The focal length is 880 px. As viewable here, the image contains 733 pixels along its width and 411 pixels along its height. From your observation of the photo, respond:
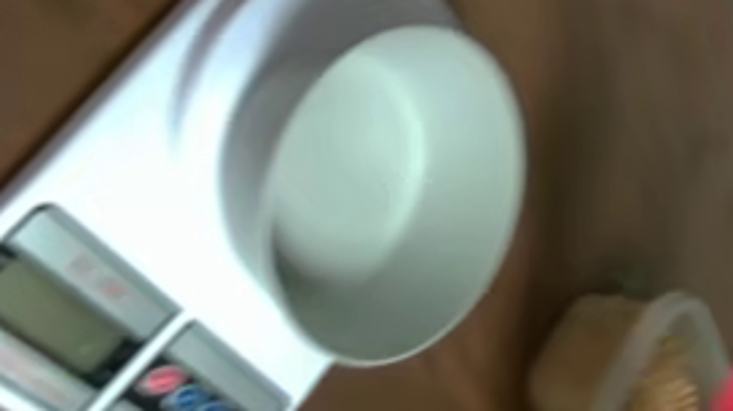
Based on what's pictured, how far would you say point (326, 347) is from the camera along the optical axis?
0.297 m

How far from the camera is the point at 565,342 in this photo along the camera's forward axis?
0.509 m

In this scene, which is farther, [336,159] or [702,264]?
[702,264]

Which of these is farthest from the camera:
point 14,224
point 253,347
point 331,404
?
point 331,404

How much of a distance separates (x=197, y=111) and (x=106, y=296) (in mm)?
72

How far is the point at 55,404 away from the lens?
1.027 ft

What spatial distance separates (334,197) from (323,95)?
0.040 meters

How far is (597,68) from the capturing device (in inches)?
19.46

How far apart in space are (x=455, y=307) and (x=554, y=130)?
18.1cm

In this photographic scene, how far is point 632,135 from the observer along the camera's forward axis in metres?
0.535

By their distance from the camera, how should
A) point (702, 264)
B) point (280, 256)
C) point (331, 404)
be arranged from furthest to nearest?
point (702, 264)
point (331, 404)
point (280, 256)

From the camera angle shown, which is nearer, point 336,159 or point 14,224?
point 14,224

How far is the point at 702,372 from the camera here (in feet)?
1.803

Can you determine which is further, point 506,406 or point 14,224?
point 506,406

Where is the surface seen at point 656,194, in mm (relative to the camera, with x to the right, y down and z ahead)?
(196, -7, 572)

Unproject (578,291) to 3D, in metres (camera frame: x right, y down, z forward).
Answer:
(0.134, 0.054, 0.537)

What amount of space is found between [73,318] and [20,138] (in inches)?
2.44

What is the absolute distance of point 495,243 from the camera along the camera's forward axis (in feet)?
1.122

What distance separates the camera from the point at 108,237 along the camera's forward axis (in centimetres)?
30.4

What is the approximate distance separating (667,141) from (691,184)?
5.3cm

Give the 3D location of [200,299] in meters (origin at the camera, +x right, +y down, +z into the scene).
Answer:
(-0.061, 0.035, 0.332)

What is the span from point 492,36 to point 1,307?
257mm

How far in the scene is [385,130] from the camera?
346mm
